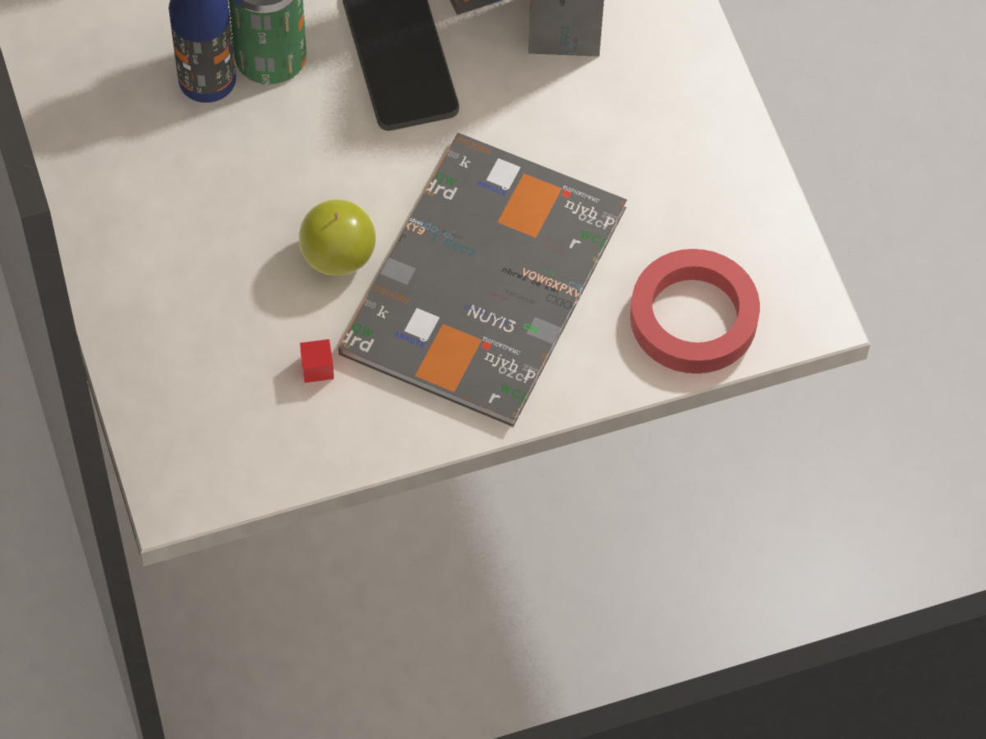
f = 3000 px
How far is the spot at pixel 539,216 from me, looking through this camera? 2.65 m.
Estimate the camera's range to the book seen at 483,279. The depth is 2.62 m.
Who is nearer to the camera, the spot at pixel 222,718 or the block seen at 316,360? The block seen at 316,360 is closer to the camera.
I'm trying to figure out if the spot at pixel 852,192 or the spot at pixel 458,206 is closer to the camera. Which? The spot at pixel 458,206 is closer.
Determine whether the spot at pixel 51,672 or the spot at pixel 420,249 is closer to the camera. The spot at pixel 420,249, by the look of it.
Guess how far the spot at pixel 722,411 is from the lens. Roughly 3.27 m.
